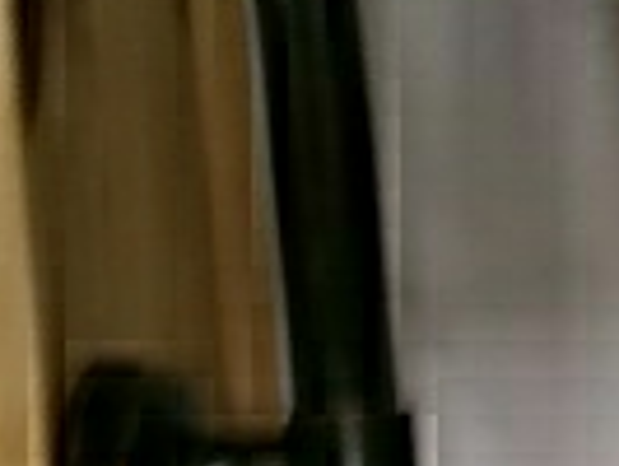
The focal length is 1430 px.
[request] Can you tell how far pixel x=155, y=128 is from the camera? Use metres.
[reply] approx. 0.337 m
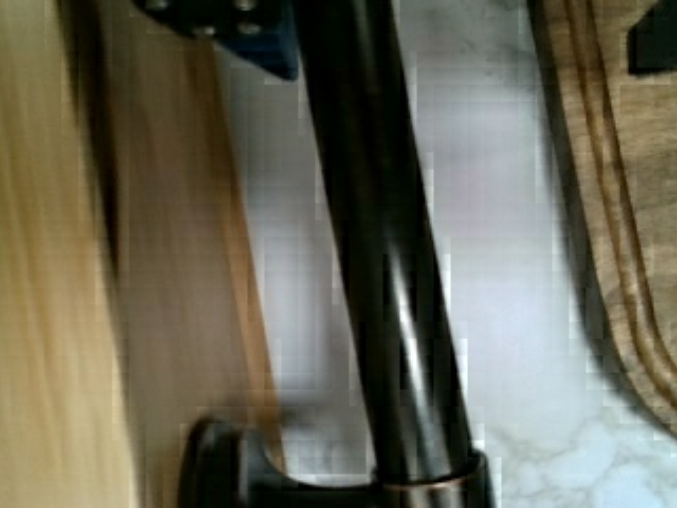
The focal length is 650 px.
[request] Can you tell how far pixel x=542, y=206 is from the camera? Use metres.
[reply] approx. 0.219 m
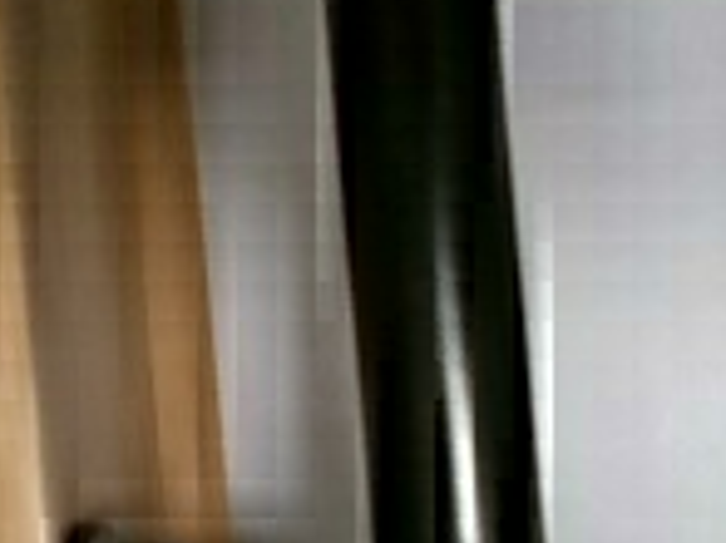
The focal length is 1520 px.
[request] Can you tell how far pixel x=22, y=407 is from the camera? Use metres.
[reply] approx. 0.142 m
